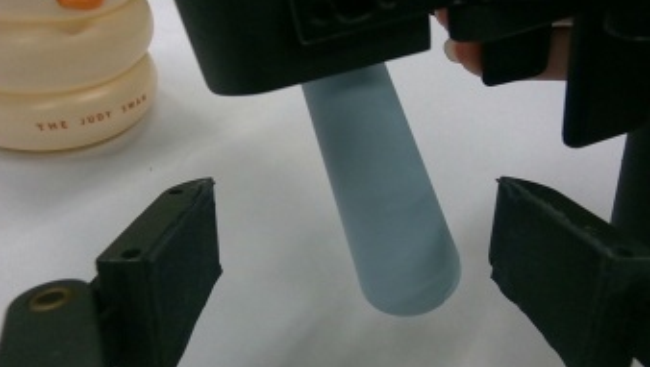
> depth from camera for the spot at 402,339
6.7 inches
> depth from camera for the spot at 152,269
3.3 inches
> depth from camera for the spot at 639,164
3.8 inches
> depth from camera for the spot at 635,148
3.8 inches
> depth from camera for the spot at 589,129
2.7 inches
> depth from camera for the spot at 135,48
7.9 inches
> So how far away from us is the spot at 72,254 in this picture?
6.6 inches
